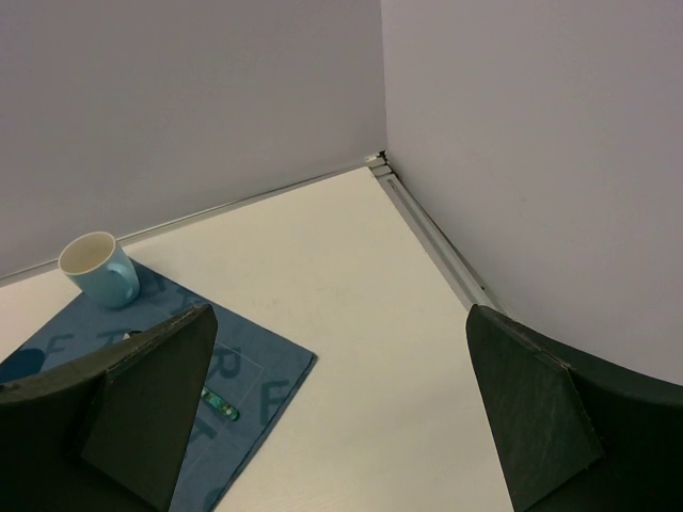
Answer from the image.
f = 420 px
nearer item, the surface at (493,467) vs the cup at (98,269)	surface at (493,467)
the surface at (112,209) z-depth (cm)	73
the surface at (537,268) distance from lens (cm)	50
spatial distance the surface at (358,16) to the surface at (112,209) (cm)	52
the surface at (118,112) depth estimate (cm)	62
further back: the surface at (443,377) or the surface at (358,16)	surface at (358,16)
